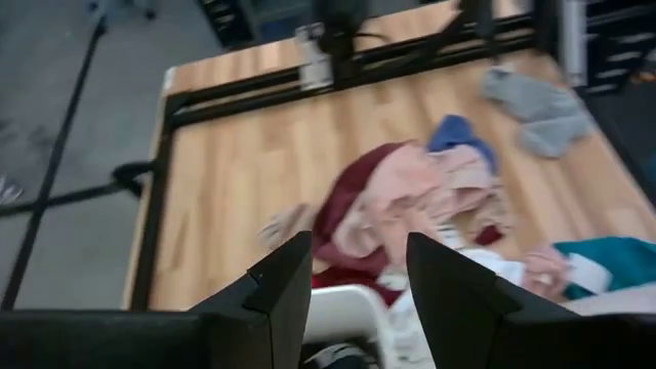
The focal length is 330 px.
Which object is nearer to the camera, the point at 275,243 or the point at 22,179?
the point at 275,243

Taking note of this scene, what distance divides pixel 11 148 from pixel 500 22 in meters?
2.68

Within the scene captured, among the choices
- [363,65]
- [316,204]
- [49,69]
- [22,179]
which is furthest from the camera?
[49,69]

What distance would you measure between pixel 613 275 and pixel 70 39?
3336mm

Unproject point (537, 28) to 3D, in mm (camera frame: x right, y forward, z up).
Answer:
(362, 575, 280)

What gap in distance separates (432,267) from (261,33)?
215.6cm

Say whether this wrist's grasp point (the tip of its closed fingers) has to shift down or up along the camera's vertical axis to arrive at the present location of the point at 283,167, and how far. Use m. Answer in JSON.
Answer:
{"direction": "up", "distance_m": 0.054}

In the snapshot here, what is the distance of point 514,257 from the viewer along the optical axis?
0.44 metres

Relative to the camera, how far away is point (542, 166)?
48.9 cm

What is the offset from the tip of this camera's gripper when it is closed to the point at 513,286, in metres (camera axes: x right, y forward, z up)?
(0.027, -0.042, -0.001)

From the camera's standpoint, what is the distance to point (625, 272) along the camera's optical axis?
1.288ft

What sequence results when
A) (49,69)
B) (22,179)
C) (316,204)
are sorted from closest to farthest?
(316,204)
(22,179)
(49,69)

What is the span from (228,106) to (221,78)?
0.10 metres

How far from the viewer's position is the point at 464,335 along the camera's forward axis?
69 millimetres

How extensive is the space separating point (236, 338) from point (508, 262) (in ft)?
1.42

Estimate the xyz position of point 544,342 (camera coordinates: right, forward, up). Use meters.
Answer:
(0.030, 0.047, -0.022)

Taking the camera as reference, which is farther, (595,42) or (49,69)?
(49,69)

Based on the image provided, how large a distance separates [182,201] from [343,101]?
0.34m

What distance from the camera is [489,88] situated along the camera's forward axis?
1.806 ft

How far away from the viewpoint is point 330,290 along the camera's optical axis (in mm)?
247

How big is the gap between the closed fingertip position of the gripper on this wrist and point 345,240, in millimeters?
334

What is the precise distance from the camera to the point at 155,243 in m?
0.54

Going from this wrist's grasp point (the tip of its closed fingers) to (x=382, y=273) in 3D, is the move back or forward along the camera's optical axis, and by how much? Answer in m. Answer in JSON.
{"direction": "forward", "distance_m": 0.335}

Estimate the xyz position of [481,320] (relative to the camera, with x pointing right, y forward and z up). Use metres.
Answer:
(0.028, 0.062, -0.025)

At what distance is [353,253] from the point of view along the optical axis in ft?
1.43

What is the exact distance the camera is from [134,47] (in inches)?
89.31
